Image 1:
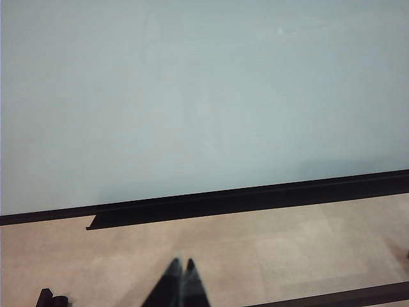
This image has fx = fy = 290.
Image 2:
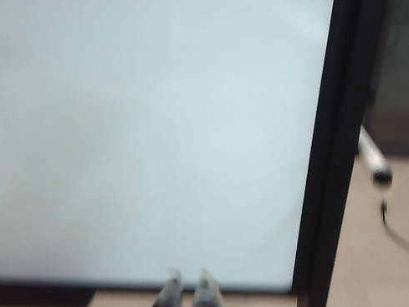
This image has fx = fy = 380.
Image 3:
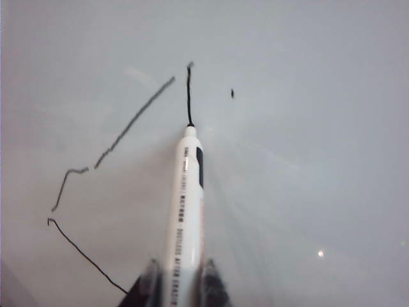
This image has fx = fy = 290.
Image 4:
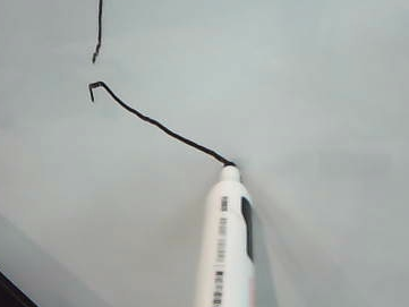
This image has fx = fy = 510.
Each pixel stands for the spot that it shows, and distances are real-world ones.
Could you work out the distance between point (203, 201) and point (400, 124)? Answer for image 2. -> 2.111m
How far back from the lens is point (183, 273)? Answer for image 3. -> 0.086m
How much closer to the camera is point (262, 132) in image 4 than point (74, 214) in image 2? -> 0.231m
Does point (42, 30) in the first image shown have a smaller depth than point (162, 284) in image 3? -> no
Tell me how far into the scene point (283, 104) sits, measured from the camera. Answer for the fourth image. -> 0.167m
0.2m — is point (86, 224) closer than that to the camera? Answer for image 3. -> no
